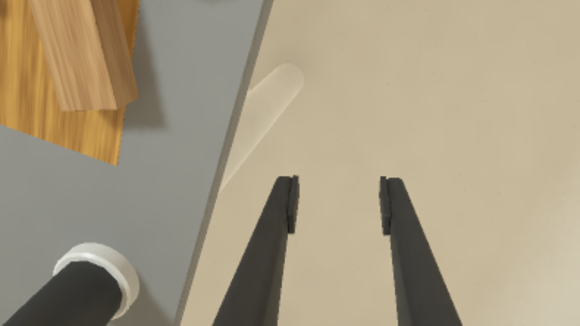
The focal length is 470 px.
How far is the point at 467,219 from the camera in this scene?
1.384 meters

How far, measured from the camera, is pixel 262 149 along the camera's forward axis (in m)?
1.445

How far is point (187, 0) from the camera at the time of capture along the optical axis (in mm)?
397

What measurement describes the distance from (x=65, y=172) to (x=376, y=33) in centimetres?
92.3

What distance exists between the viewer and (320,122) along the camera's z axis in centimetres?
136.5

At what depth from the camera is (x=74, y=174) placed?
0.500 metres

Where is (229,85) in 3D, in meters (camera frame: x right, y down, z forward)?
(-0.053, -0.069, 0.420)

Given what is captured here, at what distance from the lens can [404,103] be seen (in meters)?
1.283

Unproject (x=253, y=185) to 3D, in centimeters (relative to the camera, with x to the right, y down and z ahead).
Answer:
(-11.4, 7.0, 150.7)

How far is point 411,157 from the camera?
52.93 inches

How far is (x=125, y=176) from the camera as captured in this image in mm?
487
